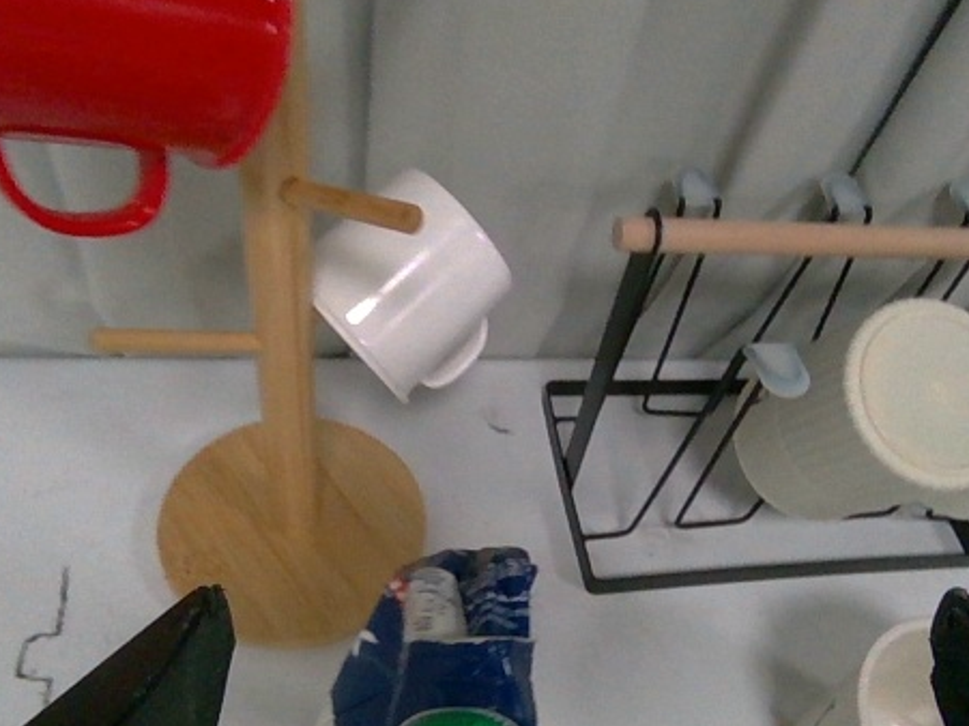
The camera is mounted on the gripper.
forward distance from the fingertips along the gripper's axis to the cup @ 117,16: 0.11 m.
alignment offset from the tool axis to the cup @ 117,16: Left: 0.08 m, then up: 0.05 m.
